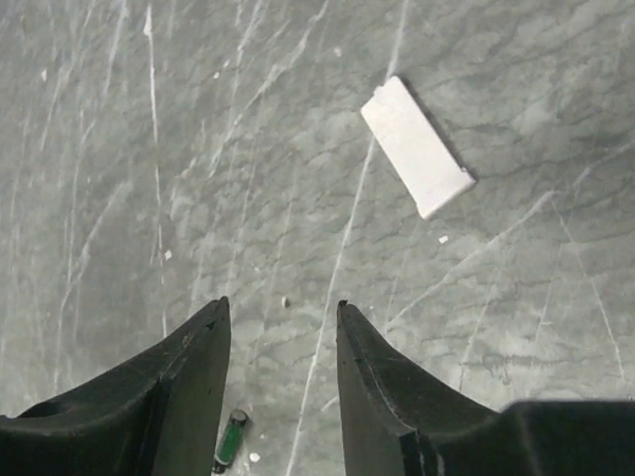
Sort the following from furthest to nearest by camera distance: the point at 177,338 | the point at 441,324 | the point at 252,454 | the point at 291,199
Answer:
1. the point at 252,454
2. the point at 291,199
3. the point at 441,324
4. the point at 177,338

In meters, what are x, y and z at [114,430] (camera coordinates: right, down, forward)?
(-0.024, 0.023, 0.061)

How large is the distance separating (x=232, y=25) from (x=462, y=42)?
15.0 cm

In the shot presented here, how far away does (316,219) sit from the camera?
10.62 inches

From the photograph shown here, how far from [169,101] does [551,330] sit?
0.274 m

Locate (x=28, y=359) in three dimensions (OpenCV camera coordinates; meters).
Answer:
(-0.290, 0.122, 0.518)

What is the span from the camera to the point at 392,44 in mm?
240

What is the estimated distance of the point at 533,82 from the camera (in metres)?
0.201

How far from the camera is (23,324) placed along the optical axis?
52.3 cm

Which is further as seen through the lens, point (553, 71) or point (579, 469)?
point (553, 71)

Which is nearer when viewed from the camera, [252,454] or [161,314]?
[252,454]

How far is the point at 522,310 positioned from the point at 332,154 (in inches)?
4.54

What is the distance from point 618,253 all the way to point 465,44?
0.101 m

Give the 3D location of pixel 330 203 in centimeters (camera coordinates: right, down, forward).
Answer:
(0.6, -1.7, 26.4)

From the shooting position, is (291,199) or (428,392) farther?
(291,199)

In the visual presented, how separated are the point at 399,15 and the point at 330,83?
1.81 inches

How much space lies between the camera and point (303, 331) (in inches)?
10.86

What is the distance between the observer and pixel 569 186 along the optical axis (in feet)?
0.633

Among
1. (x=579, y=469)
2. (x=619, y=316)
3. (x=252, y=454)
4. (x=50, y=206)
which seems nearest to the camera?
(x=579, y=469)

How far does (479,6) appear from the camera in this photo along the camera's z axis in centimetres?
21.4

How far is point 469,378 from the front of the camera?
217 mm

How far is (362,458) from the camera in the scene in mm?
82

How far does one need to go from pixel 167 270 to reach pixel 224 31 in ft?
0.518
